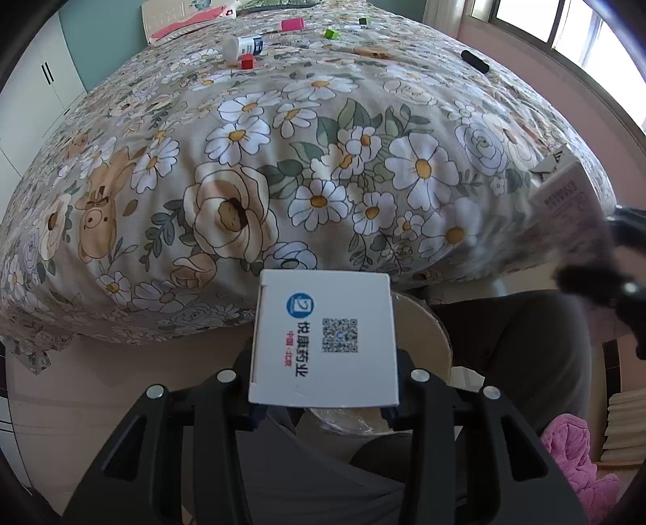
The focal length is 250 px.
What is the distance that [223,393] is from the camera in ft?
0.215

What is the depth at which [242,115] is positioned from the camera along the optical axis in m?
0.209

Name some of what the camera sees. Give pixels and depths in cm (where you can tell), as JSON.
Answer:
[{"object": "carton", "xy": [564, 201]}, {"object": "pink tube", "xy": [292, 25]}, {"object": "white bottle", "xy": [242, 46]}, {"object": "floral bedspread", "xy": [284, 162], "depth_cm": 19.4}, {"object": "round bin", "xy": [427, 334], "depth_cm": 40.8}, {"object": "white medicine box", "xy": [323, 338], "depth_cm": 6.8}]

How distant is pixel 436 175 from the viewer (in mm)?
204

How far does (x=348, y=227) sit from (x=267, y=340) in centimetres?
16.0

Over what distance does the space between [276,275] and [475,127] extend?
0.273 meters

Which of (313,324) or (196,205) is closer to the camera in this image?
(313,324)

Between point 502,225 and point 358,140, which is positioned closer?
point 358,140

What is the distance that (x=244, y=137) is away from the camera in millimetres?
195

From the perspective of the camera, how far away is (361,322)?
72 mm

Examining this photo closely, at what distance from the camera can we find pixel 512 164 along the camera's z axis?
0.660ft

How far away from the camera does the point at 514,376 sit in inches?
9.92

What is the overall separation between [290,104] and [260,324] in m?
0.231

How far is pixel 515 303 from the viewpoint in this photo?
33.8 centimetres

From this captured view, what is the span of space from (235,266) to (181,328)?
0.199 m

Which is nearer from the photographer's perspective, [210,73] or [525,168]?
[525,168]

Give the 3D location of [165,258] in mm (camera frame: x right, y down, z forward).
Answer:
(-149, -10, 195)

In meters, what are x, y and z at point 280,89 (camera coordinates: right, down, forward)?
(-0.054, -0.210, 0.231)
